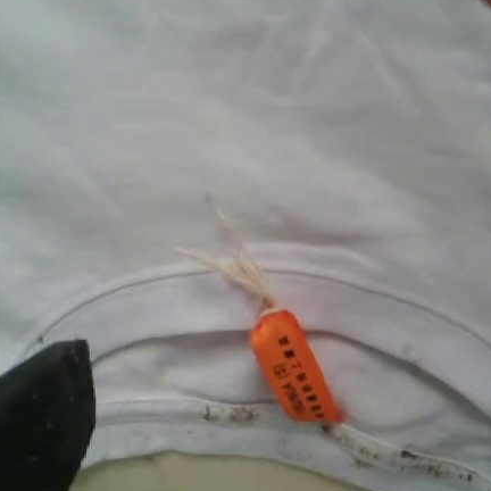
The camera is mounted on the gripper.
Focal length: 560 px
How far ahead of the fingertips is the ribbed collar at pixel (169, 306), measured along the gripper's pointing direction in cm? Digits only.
5.1
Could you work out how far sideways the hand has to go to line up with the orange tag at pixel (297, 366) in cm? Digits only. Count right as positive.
-0.4
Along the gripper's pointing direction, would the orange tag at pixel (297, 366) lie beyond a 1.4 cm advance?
yep
